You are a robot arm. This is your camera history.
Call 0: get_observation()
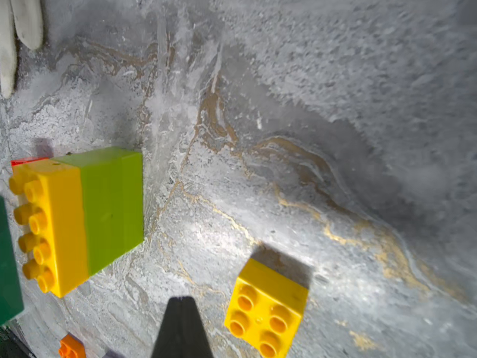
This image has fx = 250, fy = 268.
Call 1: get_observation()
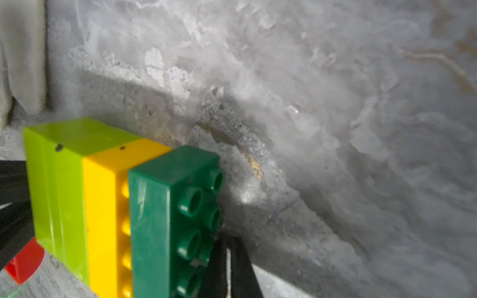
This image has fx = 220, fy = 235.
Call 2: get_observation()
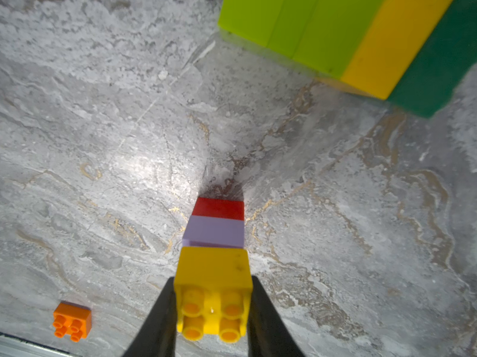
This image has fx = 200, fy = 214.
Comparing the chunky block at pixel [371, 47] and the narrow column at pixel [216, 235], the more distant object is the narrow column.
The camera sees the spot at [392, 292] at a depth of 173 millimetres.
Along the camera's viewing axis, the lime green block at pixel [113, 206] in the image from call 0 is 144 millimetres out.
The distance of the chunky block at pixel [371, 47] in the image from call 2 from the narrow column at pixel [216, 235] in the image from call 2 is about 94 millimetres.
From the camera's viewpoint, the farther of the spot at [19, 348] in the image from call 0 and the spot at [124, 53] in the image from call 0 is the spot at [19, 348] in the image from call 0.
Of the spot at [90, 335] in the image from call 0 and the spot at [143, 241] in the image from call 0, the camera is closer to the spot at [143, 241] in the image from call 0.
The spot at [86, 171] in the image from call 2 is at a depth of 116 millimetres.
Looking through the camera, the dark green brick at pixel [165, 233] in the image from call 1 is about 72 millimetres away.
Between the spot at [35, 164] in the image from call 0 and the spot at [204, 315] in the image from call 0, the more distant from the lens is the spot at [204, 315] in the image from call 0.
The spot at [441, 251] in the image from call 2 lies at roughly 156 millimetres from the camera.
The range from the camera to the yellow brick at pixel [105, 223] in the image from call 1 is 84 millimetres.
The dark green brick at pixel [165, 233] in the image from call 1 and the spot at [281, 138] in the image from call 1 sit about 50 millimetres from each other.
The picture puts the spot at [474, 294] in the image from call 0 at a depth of 118 millimetres.
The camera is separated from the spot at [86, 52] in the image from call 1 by 113 millimetres.
